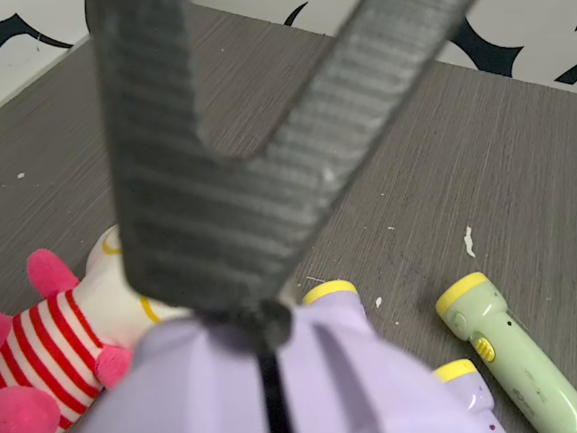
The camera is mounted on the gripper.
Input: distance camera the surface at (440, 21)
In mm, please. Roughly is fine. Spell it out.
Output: sixty-three millimetres
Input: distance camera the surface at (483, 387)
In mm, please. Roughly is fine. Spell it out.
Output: three hundred twenty-five millimetres
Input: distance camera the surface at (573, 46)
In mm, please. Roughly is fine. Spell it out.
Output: six hundred sixty-two millimetres
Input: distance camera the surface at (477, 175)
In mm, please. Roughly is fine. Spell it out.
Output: five hundred twenty-one millimetres
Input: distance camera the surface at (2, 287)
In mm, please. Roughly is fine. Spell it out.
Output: four hundred eleven millimetres
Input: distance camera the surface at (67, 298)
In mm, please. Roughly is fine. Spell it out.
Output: three hundred twenty-two millimetres
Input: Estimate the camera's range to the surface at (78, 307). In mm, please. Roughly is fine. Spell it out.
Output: three hundred fourteen millimetres
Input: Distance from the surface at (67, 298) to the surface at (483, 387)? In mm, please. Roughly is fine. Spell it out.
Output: two hundred eighty-eight millimetres
